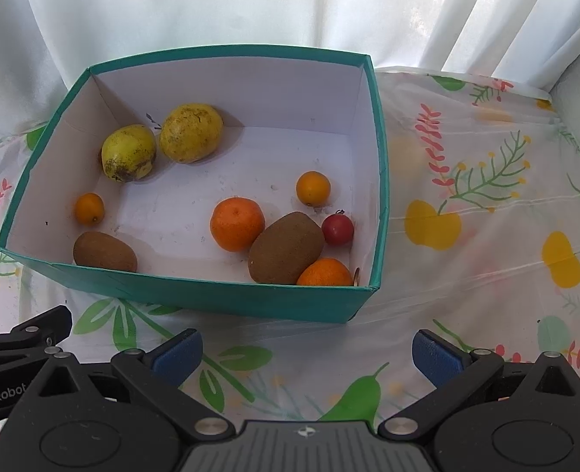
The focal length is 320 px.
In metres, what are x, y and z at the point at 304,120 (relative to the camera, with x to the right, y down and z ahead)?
(0.015, -0.122, 0.326)

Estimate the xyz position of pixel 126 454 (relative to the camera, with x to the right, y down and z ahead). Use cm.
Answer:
(-3.0, 3.8, 4.2)

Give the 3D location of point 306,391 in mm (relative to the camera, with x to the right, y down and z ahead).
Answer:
(12, 125, 238)

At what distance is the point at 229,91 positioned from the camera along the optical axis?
0.29 metres

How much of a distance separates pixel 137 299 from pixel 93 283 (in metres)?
0.05

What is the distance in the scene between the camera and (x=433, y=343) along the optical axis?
107mm

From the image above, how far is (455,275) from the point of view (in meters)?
0.27

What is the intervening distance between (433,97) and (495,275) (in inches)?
9.44

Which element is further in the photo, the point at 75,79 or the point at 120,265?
the point at 75,79

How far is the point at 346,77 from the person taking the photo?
10.39 inches

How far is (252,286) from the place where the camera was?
167 millimetres

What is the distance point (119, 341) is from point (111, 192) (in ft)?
0.52

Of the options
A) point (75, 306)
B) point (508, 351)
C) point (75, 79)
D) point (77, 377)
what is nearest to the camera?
point (77, 377)

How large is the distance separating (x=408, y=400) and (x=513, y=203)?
248 millimetres

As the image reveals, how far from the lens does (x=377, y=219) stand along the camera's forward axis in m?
0.20

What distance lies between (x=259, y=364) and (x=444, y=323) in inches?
6.54

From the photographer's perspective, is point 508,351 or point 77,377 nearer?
point 77,377

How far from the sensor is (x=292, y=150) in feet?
1.08

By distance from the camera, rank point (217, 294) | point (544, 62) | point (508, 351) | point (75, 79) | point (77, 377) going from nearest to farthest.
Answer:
1. point (77, 377)
2. point (217, 294)
3. point (508, 351)
4. point (75, 79)
5. point (544, 62)

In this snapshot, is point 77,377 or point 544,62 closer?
point 77,377

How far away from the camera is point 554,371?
0.206 feet

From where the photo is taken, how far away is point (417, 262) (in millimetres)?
280

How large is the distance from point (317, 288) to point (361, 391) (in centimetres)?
13.4
